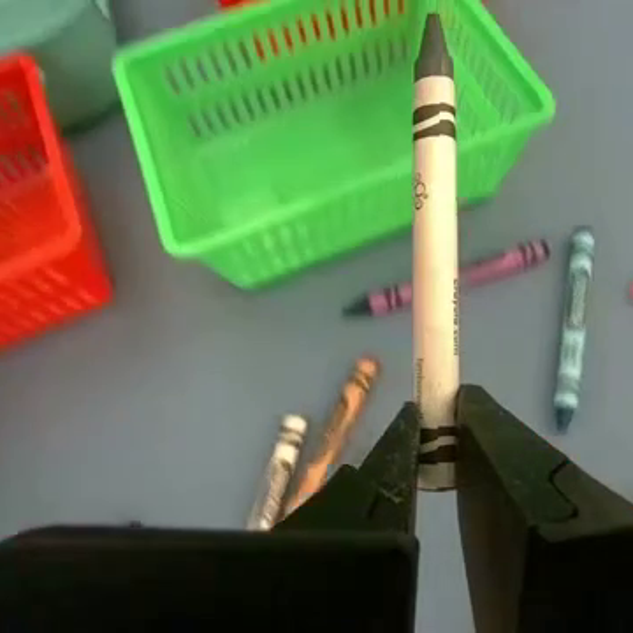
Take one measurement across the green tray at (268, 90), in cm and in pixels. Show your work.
Physical span ≈ 15.0 cm
Edges: (146, 181), (521, 56)
Apparent span = √((521 - 146)² + (181 - 56)²) = 395 px
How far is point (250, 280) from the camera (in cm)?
23.8
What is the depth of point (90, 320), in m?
0.252
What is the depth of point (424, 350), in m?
0.104
